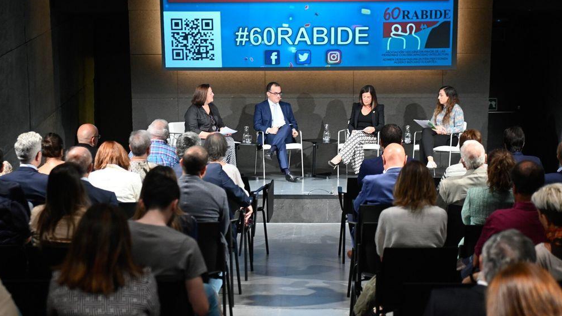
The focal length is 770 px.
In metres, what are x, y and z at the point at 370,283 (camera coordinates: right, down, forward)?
(0.49, 0.69, 4.24)

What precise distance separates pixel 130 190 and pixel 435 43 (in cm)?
551

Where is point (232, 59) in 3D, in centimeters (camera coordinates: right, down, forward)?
(-61, -124, 962)

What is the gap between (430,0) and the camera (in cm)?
936

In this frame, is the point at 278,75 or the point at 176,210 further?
the point at 278,75

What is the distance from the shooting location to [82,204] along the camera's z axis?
3658mm

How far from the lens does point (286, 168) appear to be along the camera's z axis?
30.0 feet

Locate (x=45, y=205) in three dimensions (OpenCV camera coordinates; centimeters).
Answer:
(-114, 23, 371)

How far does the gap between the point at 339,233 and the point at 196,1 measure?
3620 mm

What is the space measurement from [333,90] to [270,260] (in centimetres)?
382

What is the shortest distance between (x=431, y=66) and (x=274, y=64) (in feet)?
6.35

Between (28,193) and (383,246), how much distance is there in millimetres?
2226

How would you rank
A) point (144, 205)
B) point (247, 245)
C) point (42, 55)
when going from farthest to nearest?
point (42, 55) → point (247, 245) → point (144, 205)

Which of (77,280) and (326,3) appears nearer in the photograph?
(77,280)

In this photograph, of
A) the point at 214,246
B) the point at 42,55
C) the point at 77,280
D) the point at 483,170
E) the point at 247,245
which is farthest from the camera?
the point at 42,55

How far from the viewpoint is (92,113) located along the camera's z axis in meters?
12.1

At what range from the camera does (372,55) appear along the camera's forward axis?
31.3 ft

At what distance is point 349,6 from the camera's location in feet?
31.0

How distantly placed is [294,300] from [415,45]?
16.1 ft

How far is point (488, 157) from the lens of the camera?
4.98 m

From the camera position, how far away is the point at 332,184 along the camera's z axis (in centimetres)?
898

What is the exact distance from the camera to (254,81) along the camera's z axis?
392 inches

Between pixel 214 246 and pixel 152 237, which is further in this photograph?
pixel 214 246
